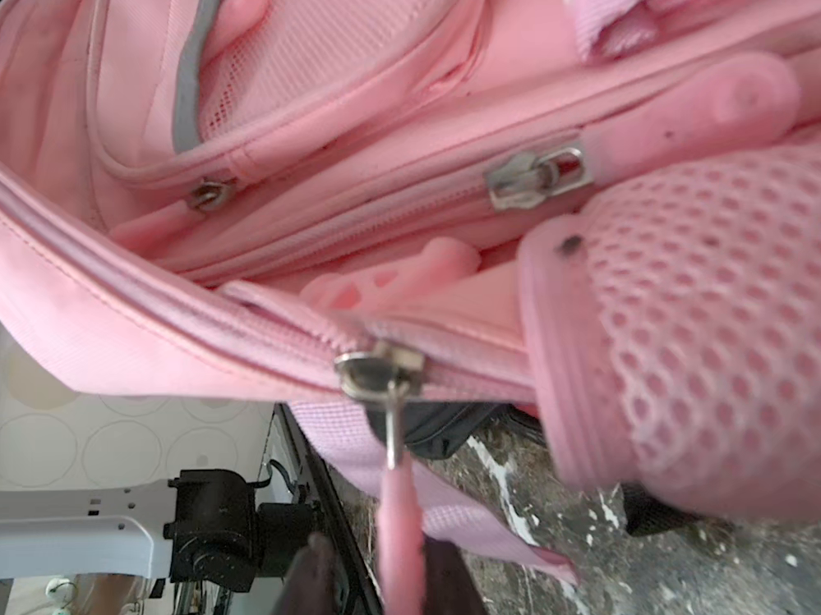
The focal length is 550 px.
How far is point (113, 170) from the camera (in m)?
0.18
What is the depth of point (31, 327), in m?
0.16
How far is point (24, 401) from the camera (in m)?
0.75
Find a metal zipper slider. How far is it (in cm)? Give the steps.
Position in the image: (533, 176)
Edge pixels: (488, 193), (585, 161)
Size in pixels = √((585 − 488)² + (193 − 161)²) = 102 px
Actual size ≈ 2.0 cm
Depth = focal length × actual size / size in pixels = 550 × 2.0 / 102 = 10.8 cm
